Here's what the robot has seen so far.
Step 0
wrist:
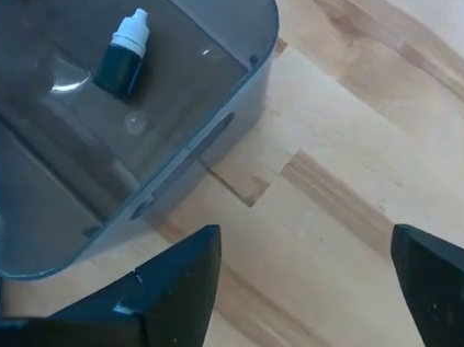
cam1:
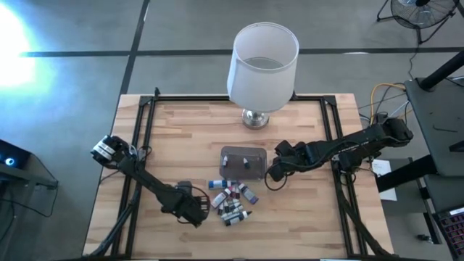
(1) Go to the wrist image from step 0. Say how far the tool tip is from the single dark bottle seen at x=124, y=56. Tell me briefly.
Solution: Roughly 154 mm.
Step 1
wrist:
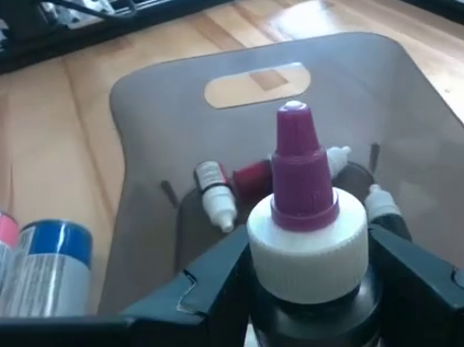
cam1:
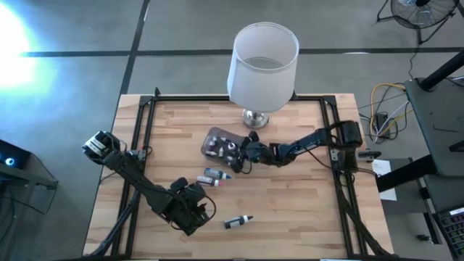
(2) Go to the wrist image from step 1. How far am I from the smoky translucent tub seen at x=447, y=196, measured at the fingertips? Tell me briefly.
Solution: 130 mm, roughly.
